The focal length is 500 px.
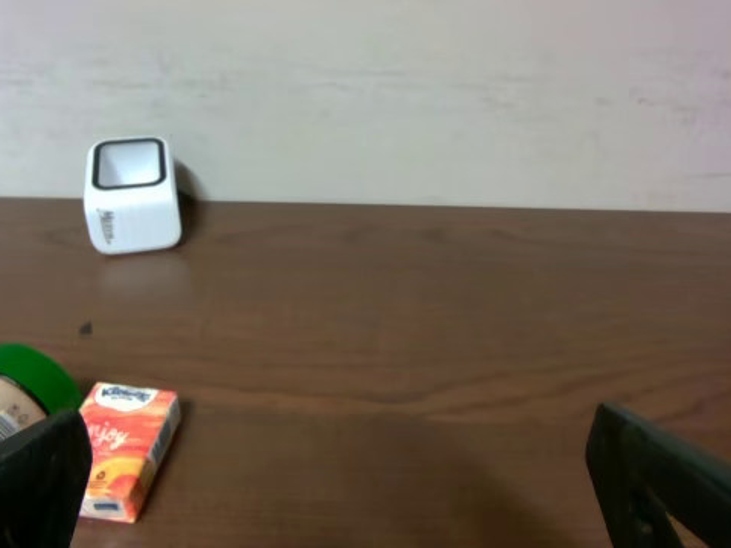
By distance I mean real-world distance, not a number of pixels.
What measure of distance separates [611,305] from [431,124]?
26.7 cm

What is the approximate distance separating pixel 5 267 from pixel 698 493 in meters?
0.55

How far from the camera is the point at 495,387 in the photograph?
345mm

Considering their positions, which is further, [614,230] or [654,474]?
[614,230]

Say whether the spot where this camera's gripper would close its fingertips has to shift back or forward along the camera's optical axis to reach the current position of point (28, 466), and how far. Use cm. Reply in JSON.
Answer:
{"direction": "back", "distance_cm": 2.3}

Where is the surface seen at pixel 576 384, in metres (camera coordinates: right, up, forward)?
(0.145, -0.077, 0.352)

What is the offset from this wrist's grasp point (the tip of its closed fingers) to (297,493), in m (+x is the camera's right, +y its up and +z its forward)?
(-0.030, -0.085, 0.172)

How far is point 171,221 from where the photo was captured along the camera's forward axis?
0.48 metres

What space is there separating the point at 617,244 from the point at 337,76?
1.136 feet

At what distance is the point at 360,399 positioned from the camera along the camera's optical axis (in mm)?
329

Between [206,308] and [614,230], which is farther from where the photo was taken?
[614,230]

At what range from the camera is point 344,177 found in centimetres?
59.0

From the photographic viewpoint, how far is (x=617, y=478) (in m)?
0.09

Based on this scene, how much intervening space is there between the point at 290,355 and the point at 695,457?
30.9 centimetres

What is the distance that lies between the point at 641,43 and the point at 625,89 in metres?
0.04

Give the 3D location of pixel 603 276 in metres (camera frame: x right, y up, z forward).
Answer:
(0.223, -0.002, 0.478)

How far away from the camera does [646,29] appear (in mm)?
510

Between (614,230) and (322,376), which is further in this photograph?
(614,230)

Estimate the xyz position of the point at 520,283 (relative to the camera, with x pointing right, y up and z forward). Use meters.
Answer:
(0.140, -0.009, 0.462)

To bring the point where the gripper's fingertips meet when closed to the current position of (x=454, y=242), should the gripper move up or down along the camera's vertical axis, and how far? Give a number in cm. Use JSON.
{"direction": "up", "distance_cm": 6.7}

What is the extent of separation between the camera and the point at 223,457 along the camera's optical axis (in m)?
0.28

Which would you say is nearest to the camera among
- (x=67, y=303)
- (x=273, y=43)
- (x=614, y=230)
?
(x=67, y=303)

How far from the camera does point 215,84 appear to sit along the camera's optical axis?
53.3cm

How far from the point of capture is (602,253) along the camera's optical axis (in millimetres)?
517

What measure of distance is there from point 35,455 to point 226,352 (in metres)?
0.29

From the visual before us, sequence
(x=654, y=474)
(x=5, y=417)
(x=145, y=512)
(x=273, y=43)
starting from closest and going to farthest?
(x=654, y=474) → (x=5, y=417) → (x=145, y=512) → (x=273, y=43)

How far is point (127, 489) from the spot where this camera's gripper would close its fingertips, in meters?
0.20
